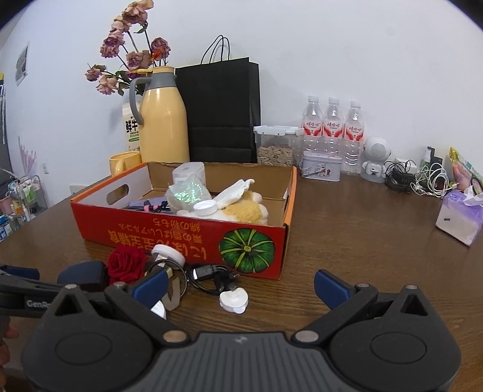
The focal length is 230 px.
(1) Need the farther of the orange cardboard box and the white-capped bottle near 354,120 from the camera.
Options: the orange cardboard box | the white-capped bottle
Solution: the white-capped bottle
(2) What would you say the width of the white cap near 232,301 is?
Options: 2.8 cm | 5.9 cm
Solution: 2.8 cm
